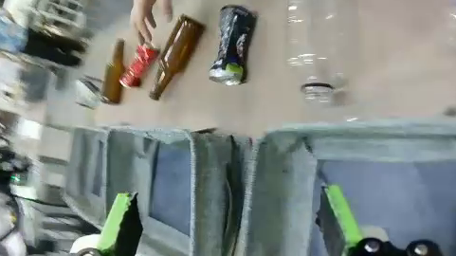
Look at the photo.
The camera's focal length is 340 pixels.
Prompt: In the camera view, which way is the black can at [237, 20] from the shiny red crushed drink can at [147, 53]: left or right? Answer in JSON.
Response: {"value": "right"}

Prompt: Is the brown bottle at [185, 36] narrow enough to fit between the fingers when they open to 15 cm? Answer in JSON.
Response: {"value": true}

Prompt: Given the location of the brown bottle at [185, 36], what camera-frame translation (left/right, up/down, forward/back) would bring the shiny red crushed drink can at [147, 53] to it? In cm, please. Use signs: + is right and up and forward. Answer in JSON.
Response: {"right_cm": 10.6, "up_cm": 1.7, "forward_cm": -13.0}

Prompt: In this wrist-camera image, is the shiny red crushed drink can at [147, 53] farther from the camera than the black can at [237, 20] or closer to it? Answer in JSON.
Response: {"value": "farther"}

